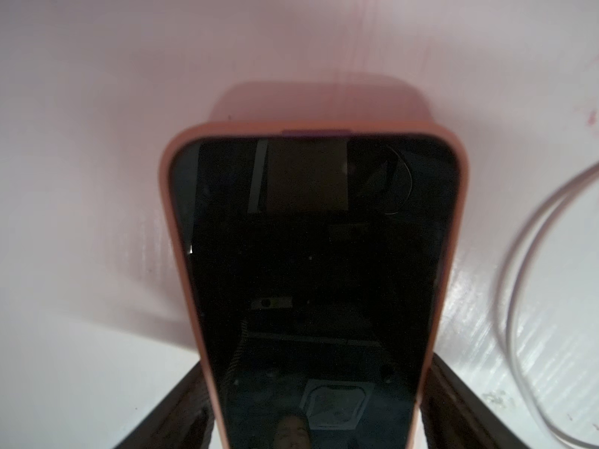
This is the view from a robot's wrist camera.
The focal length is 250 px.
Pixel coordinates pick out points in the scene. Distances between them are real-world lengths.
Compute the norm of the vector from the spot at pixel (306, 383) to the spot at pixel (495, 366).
About 7.4 centimeters

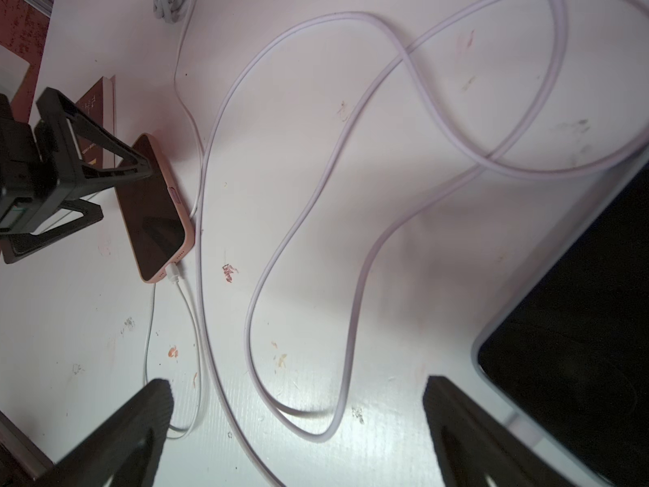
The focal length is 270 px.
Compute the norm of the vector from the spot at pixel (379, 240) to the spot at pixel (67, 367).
About 40.1 centimeters

